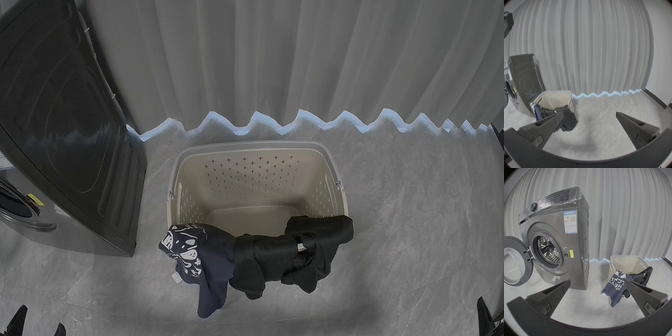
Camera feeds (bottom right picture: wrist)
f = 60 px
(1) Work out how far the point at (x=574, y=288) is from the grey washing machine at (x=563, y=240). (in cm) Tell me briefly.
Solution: It comes to 52.8 cm.
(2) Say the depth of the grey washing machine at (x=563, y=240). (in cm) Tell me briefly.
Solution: About 31.1 cm.
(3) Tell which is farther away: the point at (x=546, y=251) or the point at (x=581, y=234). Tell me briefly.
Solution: The point at (x=546, y=251) is the more distant one.
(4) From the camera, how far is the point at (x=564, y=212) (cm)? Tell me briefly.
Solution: Roughly 23.6 cm.
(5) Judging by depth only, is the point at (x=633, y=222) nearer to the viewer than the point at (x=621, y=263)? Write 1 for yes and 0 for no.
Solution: 0
